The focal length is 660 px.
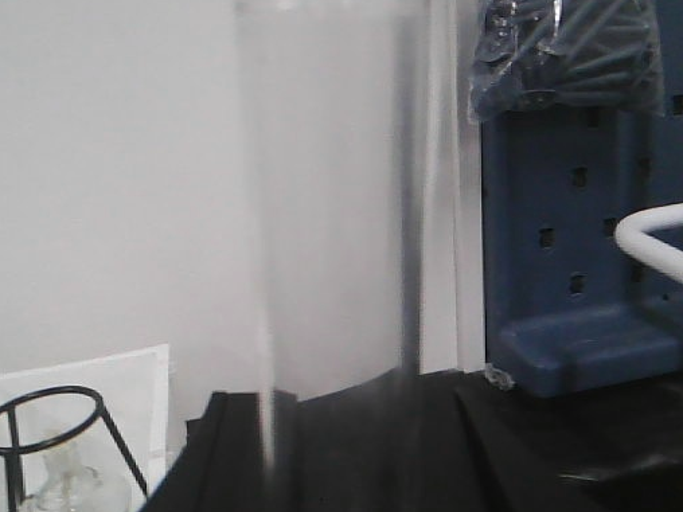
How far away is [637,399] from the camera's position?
0.628 m

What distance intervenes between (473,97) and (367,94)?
49.4 centimetres

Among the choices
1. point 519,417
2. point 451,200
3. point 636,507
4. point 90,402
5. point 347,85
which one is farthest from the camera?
point 451,200

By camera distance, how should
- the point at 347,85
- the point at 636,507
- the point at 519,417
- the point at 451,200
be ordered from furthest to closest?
the point at 451,200 → the point at 519,417 → the point at 636,507 → the point at 347,85

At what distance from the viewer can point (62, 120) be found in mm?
571

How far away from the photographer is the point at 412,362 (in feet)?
0.327

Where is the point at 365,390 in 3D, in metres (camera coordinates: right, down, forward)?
(0.003, 0.019, 0.094)

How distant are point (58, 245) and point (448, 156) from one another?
1.231 ft

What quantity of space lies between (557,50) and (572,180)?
155 millimetres

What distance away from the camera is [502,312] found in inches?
26.78

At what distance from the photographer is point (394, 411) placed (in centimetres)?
9.7

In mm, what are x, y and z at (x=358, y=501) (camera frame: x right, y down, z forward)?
(2, 36, 97)

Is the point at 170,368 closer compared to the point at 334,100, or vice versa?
the point at 334,100

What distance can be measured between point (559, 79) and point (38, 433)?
493mm

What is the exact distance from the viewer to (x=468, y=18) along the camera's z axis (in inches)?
23.78

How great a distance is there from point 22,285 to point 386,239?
591mm

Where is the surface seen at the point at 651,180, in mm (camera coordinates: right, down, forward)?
(314, -76, 677)

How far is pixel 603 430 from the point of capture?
1.931 ft

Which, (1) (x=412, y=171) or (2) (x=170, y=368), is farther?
(2) (x=170, y=368)

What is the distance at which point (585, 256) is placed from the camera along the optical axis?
27.02 inches

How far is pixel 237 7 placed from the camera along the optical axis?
556 millimetres

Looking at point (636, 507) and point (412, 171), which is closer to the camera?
point (412, 171)
